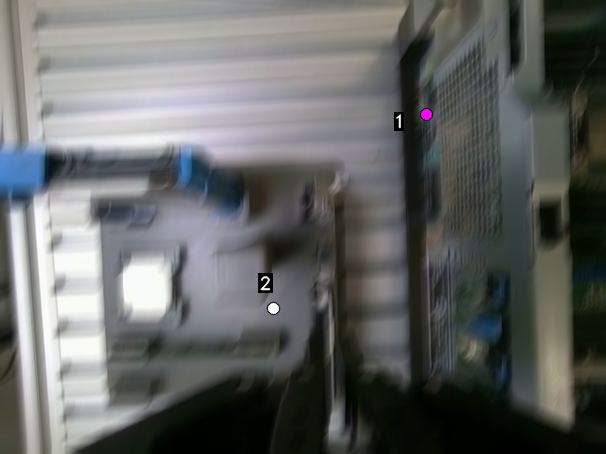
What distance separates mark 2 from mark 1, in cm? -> Roughly 20.8 centimeters
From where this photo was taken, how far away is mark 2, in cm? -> Roughly 33.2 centimeters
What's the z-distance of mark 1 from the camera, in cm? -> Roughly 29.8 centimeters
